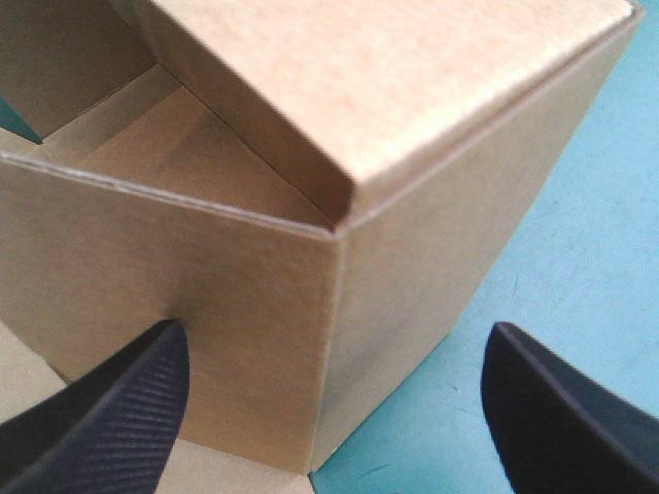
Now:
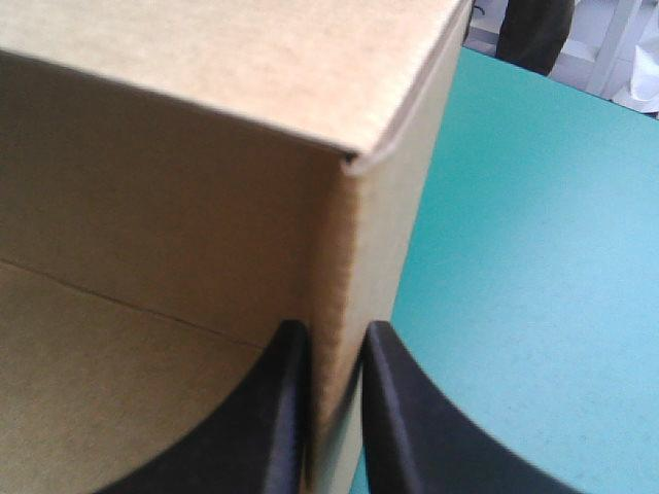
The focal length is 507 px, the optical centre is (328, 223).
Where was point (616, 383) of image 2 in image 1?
out of view
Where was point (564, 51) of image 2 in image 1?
out of view
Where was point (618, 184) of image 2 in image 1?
out of view
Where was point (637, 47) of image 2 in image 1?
out of view
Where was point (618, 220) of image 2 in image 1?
out of view
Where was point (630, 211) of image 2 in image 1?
out of view
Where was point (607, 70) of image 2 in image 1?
out of view
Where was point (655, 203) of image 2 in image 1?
out of view
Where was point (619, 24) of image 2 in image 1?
out of view
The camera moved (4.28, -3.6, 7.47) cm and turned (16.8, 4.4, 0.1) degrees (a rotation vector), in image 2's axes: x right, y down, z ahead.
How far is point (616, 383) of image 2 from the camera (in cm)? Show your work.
Match in image 1: out of view, so can't triangulate
Depth: about 24.8 cm
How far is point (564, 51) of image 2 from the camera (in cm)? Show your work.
Match in image 1: out of view, so can't triangulate
Depth: about 88.5 cm
